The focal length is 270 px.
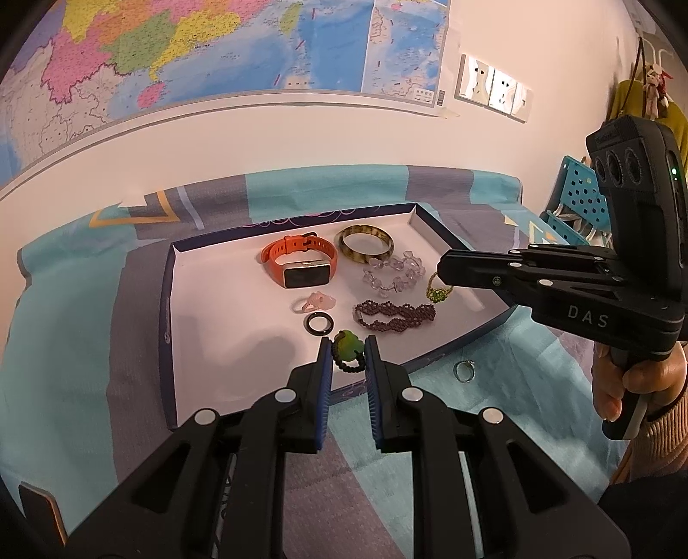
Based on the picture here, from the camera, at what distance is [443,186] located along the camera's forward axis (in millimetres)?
446

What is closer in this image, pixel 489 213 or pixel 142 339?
pixel 142 339

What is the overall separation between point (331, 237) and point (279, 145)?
0.492ft

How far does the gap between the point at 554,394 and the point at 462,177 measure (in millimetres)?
416

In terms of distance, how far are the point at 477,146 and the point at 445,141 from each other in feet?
0.30

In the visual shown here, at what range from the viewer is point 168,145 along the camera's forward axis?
24.3cm

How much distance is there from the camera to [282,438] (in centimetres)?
6.4

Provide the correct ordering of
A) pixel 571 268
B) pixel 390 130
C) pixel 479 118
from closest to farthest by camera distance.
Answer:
1. pixel 571 268
2. pixel 390 130
3. pixel 479 118

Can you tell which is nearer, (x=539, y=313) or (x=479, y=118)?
(x=539, y=313)

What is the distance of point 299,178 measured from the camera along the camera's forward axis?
339 mm

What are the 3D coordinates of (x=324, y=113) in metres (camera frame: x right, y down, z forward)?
(-0.029, -0.220, 0.305)

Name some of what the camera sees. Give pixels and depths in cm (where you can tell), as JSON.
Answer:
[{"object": "brown bangle", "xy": [366, 247]}, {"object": "small yellow-green ring", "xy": [437, 293]}, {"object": "white tray", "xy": [207, 310], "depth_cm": 20.4}, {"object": "pink ring", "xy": [312, 303]}, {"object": "orange watch", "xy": [297, 262], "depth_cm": 22.6}, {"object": "blue perforated rack", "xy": [581, 198]}]

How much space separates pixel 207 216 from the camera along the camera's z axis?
311 millimetres

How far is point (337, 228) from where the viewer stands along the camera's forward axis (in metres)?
0.30

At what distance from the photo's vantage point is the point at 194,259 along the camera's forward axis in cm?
23.9

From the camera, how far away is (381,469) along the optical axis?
13.4 centimetres

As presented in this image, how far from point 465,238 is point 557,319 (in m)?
0.27

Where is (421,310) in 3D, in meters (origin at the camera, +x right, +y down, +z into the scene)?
(0.067, 0.029, 0.226)
